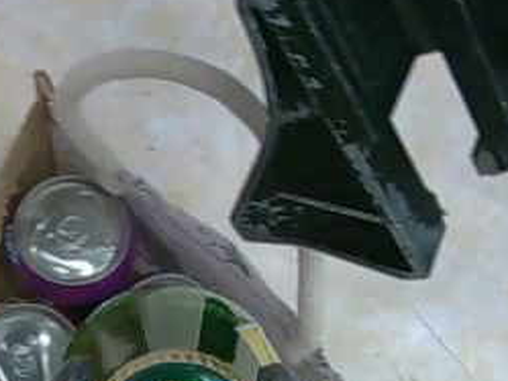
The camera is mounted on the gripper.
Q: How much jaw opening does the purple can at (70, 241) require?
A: 0.060 meters
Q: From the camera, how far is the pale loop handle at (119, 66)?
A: 0.272 meters
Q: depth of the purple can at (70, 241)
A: 0.378 meters
